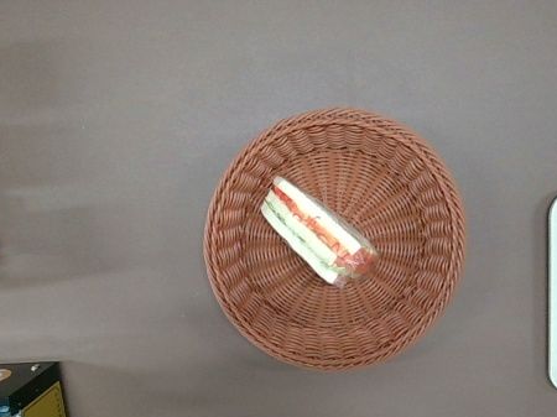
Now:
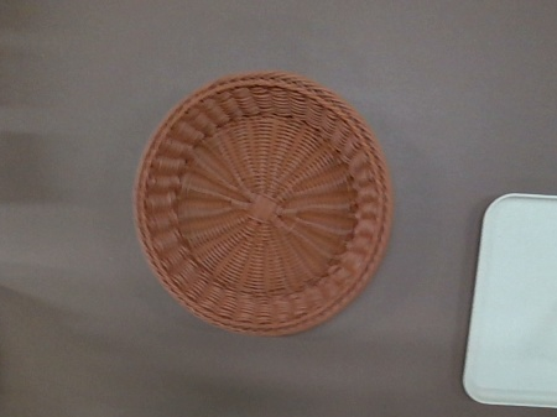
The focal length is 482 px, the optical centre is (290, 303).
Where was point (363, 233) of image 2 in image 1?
[436, 251]
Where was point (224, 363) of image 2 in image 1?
[311, 398]
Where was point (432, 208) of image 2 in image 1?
[497, 213]
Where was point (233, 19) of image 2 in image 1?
[271, 59]
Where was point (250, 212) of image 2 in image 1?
hidden
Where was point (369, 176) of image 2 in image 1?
[437, 195]
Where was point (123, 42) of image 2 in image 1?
[162, 100]
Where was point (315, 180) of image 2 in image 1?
[378, 206]
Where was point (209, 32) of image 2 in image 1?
[249, 76]
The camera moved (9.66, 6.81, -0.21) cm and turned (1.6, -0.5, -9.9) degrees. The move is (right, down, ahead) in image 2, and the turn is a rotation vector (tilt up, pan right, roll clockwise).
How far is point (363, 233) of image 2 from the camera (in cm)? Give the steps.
Same point in image 1: (436, 251)
Lens distortion: small
Corrected for the turn = (436, 251) rotated by (-1.6, 0.5, 9.9) degrees = (446, 291)
Parallax in x = 446 - 363 = 83 px
Pixels from centre = 446 - 290 = 156 px
Depth = (focal length * move right - pixels from centre * move ahead) / parallax = (482 * 9.66 - 156 * (-0.21)) / 83 = (4656.12 - (-32.76)) / 83 = 4688.88 / 83 = 56.5 cm
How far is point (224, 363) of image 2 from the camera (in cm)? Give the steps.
Same point in image 1: (311, 398)
Lens distortion: small
Corrected for the turn = (311, 398) rotated by (-1.6, 0.5, 9.9) degrees = (297, 415)
Parallax in x = 297 - 224 = 73 px
Pixels from centre = 297 - 290 = 7 px
Depth = (focal length * move right - pixels from centre * move ahead) / parallax = (482 * 9.66 - 7 * (-0.21)) / 73 = (4656.12 - (-1.47)) / 73 = 4657.59 / 73 = 63.8 cm
